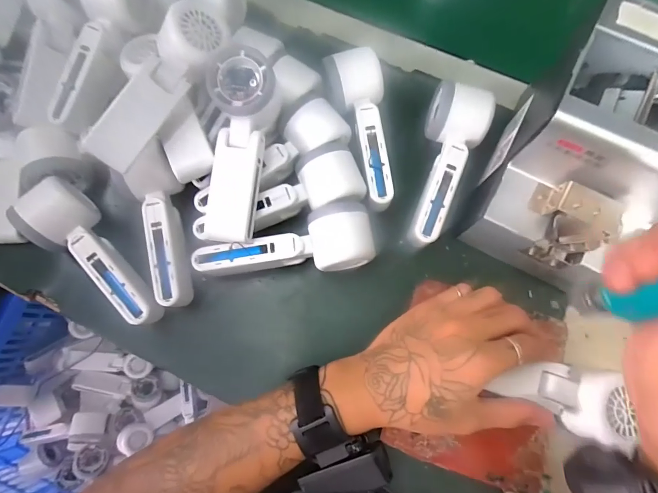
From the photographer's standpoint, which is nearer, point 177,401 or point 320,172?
point 320,172

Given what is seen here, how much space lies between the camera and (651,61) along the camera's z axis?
10.52 inches

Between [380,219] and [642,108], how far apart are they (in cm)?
22.1

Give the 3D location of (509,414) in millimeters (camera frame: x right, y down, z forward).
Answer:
(132, 123, 272)

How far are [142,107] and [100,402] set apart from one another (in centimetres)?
66.8

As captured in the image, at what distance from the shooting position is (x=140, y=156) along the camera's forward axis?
328mm

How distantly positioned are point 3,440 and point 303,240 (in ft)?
2.623

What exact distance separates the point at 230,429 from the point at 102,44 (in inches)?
14.37

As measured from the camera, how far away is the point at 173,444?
0.287 meters

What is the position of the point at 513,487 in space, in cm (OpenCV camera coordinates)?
(14.5, 18.9, 29.2)

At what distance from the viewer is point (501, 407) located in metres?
0.272

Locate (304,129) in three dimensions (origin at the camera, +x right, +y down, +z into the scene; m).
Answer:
(-0.023, -0.112, 0.356)

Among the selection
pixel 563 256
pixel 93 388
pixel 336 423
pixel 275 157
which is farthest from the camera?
pixel 93 388

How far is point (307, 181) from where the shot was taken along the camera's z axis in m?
0.353

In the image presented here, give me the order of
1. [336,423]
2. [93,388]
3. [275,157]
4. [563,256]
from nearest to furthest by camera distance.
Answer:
1. [336,423]
2. [563,256]
3. [275,157]
4. [93,388]

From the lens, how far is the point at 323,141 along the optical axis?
1.164 ft

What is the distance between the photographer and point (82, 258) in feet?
1.084

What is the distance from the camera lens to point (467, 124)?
35.8cm

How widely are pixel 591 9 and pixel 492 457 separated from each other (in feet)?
3.852

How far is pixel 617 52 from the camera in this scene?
27.0 cm

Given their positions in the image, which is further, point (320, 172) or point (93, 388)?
point (93, 388)

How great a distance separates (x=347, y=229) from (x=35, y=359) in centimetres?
75.1

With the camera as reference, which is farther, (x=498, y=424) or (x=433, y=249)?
(x=433, y=249)
